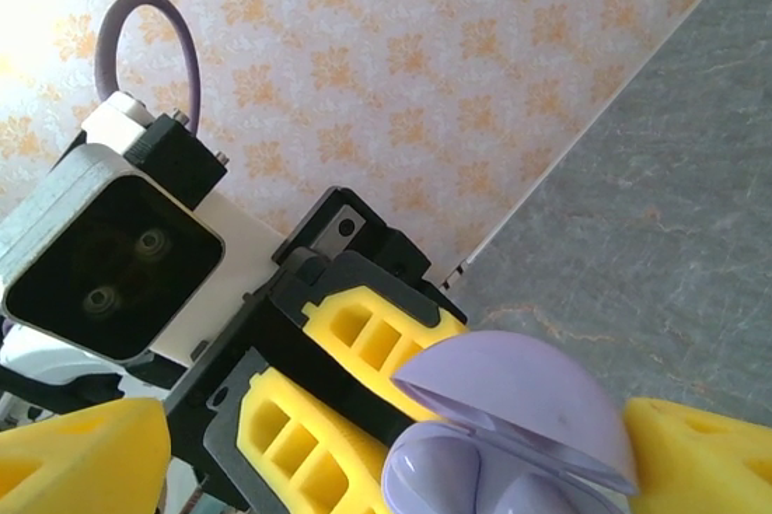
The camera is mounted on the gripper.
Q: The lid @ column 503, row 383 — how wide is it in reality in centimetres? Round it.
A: ~2cm
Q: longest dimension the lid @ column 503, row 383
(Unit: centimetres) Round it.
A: ~4cm
